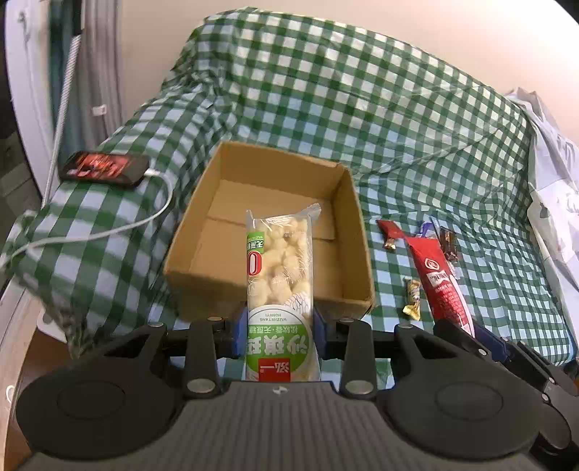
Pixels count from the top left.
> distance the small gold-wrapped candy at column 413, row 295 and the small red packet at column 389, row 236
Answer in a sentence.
The estimated distance from the small red packet at column 389, row 236 to the small gold-wrapped candy at column 413, row 295 is 166 millimetres.
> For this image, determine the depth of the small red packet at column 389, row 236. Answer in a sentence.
Judging by eye, the small red packet at column 389, row 236 is 596 millimetres from the camera.
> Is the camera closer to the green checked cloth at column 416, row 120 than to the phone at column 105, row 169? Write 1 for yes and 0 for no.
0
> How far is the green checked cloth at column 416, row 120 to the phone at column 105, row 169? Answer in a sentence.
The distance from the green checked cloth at column 416, row 120 to the phone at column 105, row 169 is 794 millimetres.
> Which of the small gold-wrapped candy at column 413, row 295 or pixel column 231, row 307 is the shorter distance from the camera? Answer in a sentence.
Between the small gold-wrapped candy at column 413, row 295 and pixel column 231, row 307, the one closer to the camera is pixel column 231, row 307.
